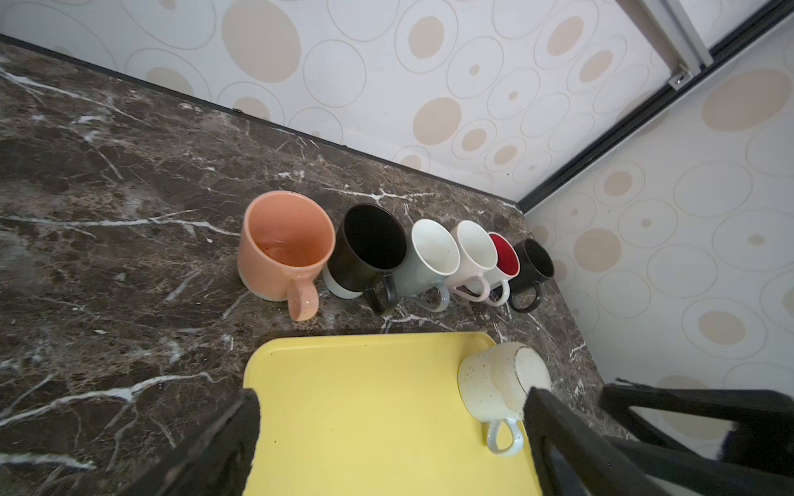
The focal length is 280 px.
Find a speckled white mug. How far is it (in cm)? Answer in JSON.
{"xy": [500, 373], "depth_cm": 34.9}
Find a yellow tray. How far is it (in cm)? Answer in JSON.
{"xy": [368, 426], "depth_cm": 31.6}
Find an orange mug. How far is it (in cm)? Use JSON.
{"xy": [288, 240], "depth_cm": 35.3}
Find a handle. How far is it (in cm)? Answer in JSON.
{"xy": [517, 445], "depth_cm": 34.2}
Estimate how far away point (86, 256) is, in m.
0.265
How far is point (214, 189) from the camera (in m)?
0.364
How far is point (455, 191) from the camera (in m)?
0.676
